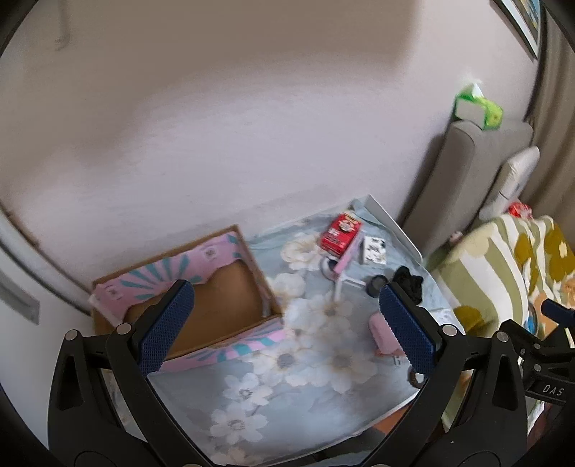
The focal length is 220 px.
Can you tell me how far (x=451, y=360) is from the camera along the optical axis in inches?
1.79

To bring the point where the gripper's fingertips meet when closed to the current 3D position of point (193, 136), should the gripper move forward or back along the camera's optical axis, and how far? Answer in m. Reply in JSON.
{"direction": "forward", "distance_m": 0.098}

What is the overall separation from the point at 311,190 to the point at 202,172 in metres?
0.181

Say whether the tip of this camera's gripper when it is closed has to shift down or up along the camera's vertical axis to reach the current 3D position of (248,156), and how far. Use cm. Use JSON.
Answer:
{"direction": "up", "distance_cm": 13.3}

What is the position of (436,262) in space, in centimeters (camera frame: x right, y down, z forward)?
(48.2, 10.4, 59.2)

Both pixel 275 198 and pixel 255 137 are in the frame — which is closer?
pixel 255 137

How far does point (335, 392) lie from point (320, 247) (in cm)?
27.9

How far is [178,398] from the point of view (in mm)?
259

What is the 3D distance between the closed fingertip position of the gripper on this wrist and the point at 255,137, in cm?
20.7

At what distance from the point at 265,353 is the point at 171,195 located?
0.282m

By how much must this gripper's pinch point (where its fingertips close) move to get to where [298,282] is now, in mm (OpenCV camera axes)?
(21, 62, 271)

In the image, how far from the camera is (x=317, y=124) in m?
0.283

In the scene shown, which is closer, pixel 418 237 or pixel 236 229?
pixel 236 229

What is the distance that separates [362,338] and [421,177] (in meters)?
0.420

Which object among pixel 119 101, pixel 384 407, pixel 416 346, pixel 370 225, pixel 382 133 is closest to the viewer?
pixel 416 346

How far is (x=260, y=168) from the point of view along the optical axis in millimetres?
299

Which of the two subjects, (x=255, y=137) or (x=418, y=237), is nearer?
(x=255, y=137)

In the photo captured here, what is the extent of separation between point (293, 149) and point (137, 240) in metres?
0.273

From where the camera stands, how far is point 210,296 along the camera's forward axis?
37.9 cm

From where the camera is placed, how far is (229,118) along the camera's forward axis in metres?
0.232

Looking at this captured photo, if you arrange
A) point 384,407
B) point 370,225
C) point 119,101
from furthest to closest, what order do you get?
point 370,225, point 384,407, point 119,101

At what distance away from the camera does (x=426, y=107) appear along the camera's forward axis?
0.320m

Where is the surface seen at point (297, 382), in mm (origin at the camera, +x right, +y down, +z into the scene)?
(16, 241, 287)

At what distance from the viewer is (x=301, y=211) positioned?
393 mm

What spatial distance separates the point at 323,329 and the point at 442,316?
0.236 metres

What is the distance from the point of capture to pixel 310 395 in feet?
0.892

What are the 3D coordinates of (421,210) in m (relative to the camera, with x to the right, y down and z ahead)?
(0.354, -0.051, 0.506)
